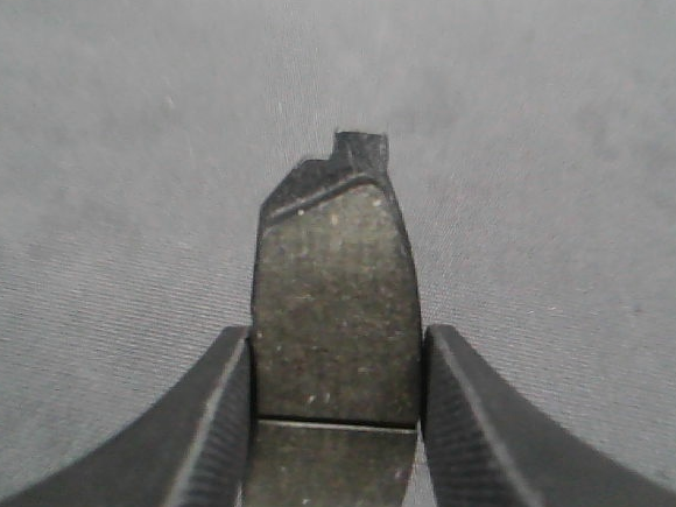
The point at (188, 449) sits 3.0 in from the camera.
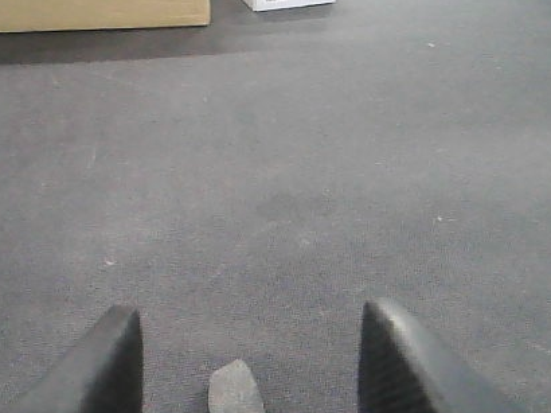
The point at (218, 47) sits 36.4 in from the camera.
